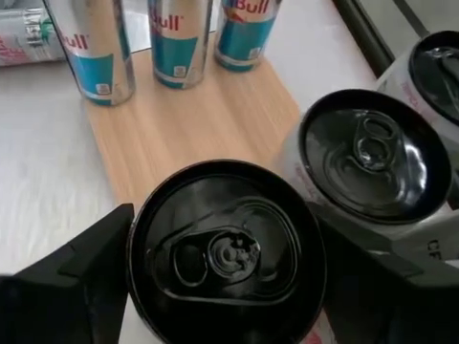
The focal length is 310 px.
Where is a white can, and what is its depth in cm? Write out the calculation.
Pixel: (363, 162)
Edge pixels: (299, 126), (446, 193)
Apparent span = √((446 − 299)² + (193 − 126)²) = 162 px
Real span ≈ 5.5 cm
Distance from the camera = focal length × real span / apparent span = 310 × 5.5 / 162 = 10.5 cm
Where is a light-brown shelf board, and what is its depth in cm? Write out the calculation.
Pixel: (227, 118)
Edge pixels: (96, 142), (282, 85)
Apparent span = √((282 − 96)² + (142 − 85)²) = 195 px
Real span ≈ 19.4 cm
Distance from the camera = focal length × real span / apparent span = 310 × 19.4 / 195 = 30.8 cm
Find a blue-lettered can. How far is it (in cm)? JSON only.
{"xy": [246, 19], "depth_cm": 26.3}
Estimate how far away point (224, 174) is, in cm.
9.9
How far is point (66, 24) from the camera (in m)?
0.21
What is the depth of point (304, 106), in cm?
36.8
